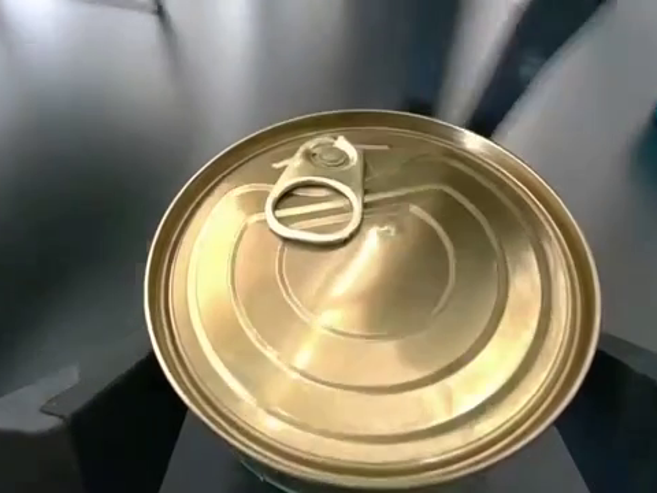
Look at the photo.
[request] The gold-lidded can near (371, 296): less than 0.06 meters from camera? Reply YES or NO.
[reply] NO
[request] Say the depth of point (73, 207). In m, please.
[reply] 0.215 meters
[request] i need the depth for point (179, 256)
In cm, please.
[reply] 8.6 centimeters
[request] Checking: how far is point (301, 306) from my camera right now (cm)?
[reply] 8.0 centimeters
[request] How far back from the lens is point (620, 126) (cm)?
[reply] 24.8 centimeters
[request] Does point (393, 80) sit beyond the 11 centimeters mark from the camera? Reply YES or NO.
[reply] YES
